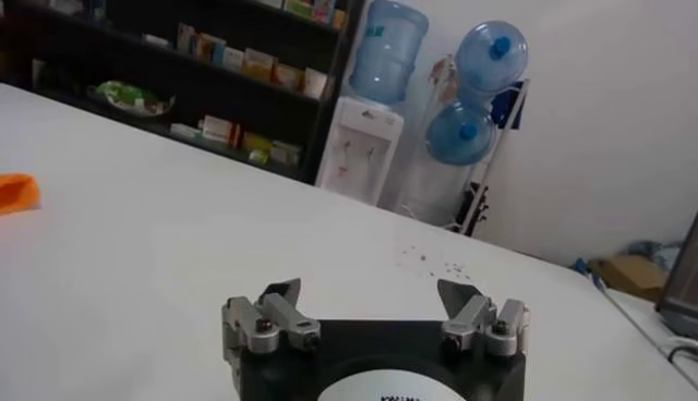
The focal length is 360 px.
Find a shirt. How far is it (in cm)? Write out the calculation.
Pixel: (19, 192)
Edges: (20, 173), (20, 210)
Size in pixels = 210 − 173 = 37 px
Real size ≈ 3.7 cm
Distance from the camera = focal length × real size / size in pixels = 360 × 3.7 / 37 = 36.0 cm
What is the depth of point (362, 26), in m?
1.697
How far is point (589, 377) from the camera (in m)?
0.387
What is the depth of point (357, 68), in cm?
157.1
